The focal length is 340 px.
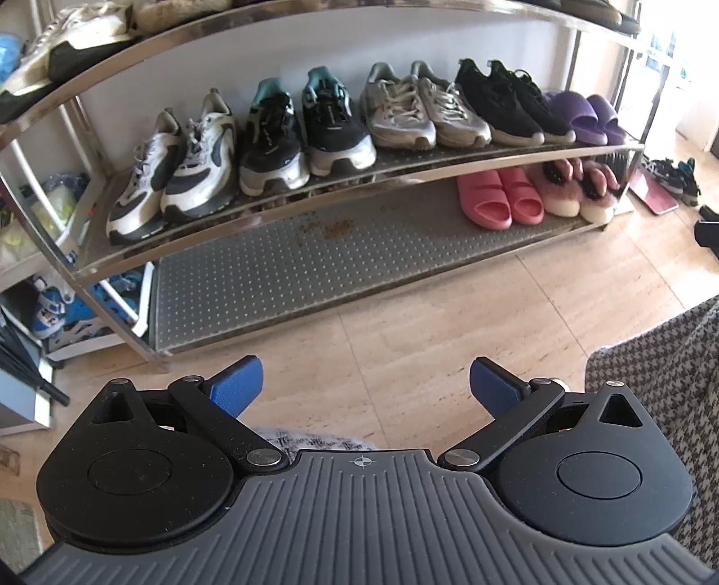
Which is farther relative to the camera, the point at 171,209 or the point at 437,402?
the point at 437,402

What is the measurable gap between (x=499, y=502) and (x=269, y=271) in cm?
71.2

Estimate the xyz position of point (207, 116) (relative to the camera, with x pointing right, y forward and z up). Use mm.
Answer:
(-231, 410, 245)

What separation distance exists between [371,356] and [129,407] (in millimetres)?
591

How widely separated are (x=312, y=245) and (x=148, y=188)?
0.418m

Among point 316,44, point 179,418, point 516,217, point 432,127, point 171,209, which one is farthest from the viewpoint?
point 516,217

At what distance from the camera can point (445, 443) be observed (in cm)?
53.3

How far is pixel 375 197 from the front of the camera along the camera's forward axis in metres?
0.848

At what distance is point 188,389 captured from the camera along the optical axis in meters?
0.085

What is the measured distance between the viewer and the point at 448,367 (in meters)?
0.623

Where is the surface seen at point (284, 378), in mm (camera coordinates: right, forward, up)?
(-156, 621, -180)

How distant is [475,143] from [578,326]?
48.9 cm

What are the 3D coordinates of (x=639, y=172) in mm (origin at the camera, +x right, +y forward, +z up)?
(1195, 1048, 490)

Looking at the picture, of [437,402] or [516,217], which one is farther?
[516,217]

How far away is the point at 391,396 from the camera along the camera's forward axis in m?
0.593

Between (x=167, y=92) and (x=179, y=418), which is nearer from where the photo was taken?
(x=179, y=418)

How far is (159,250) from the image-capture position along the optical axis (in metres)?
0.405

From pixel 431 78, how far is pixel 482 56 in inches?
11.13

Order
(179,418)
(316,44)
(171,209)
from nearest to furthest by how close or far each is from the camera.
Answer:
(179,418) < (171,209) < (316,44)

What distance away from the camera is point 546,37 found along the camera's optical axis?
59.6 centimetres

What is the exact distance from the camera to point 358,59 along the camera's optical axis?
58.2 cm

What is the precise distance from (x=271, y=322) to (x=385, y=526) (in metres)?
0.626

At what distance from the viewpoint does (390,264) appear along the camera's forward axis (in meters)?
0.715
